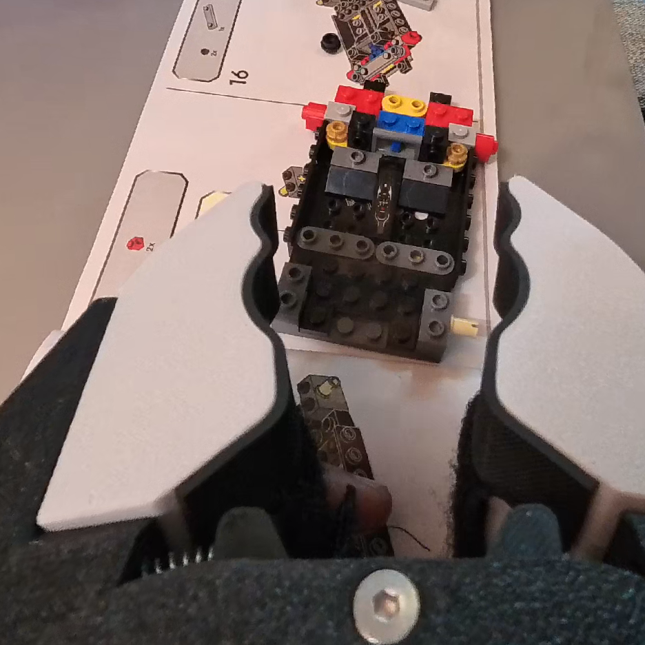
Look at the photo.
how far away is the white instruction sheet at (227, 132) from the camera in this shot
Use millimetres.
192 mm

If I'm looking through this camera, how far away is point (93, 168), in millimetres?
190 mm

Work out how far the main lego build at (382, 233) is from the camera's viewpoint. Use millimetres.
168 mm

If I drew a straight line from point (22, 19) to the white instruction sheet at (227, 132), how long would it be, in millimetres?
100 mm

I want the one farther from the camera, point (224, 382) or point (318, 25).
point (318, 25)

